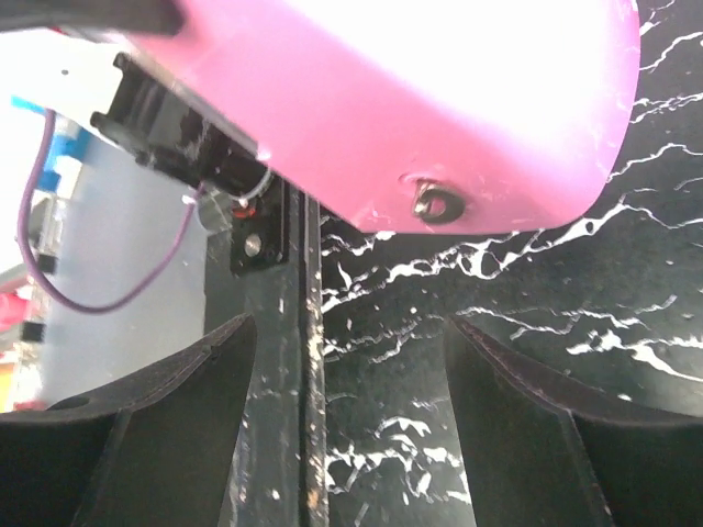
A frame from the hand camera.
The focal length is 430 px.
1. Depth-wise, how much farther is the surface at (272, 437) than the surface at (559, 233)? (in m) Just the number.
0.090
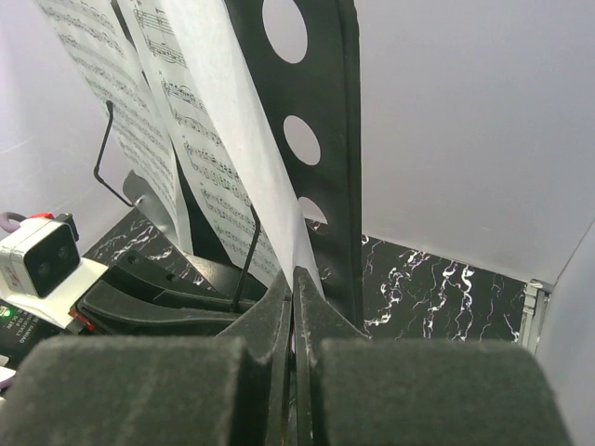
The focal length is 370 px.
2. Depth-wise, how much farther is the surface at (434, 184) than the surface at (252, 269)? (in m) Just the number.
0.432
